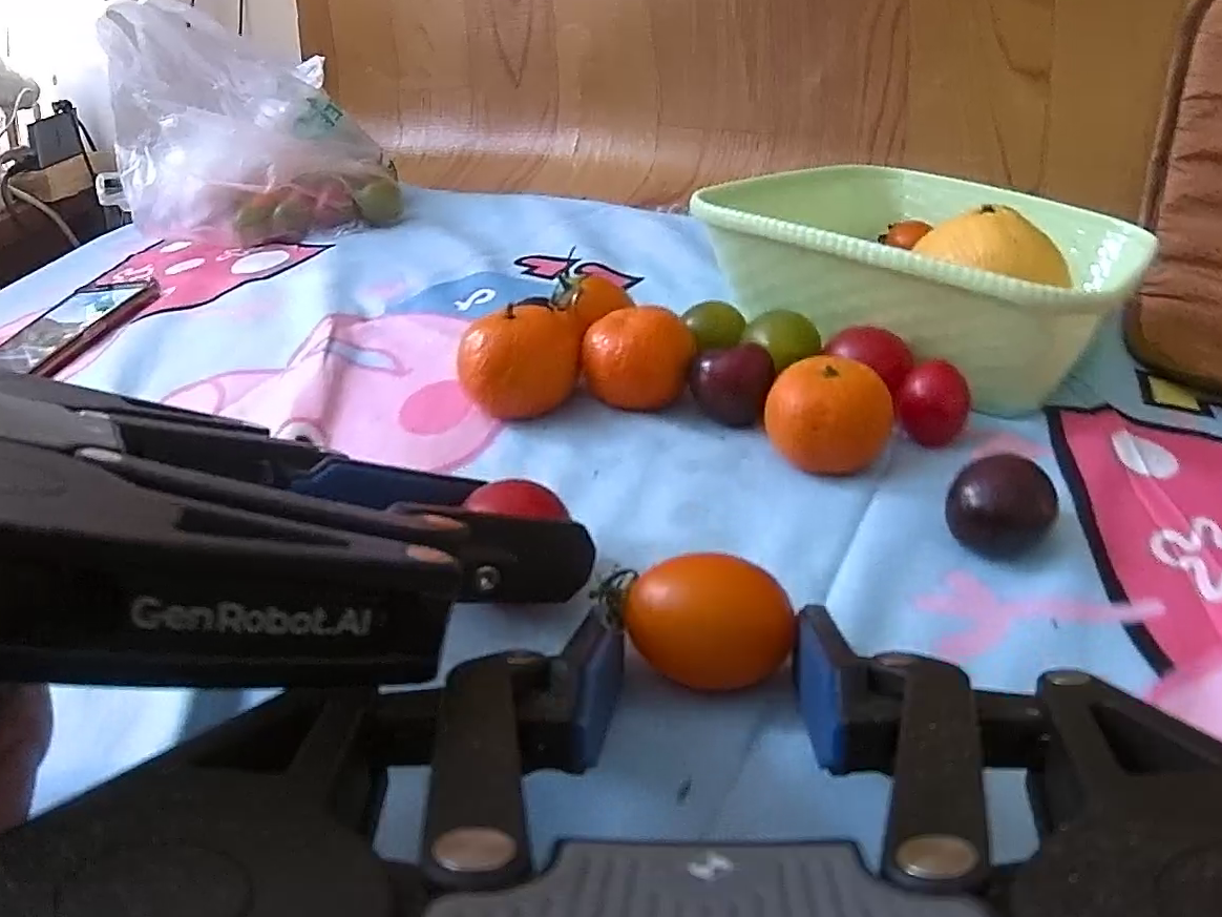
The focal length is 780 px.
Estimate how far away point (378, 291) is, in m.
0.373
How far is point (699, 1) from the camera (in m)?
0.473
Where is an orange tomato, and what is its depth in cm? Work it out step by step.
Location: (711, 623)
Edges: (708, 553), (708, 692)
Apparent size = 692 - 553 = 139 px
True size: about 2.6 cm
Depth = focal length * true size / apparent size = 780 * 2.6 / 139 = 14.6 cm
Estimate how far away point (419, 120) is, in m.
0.635
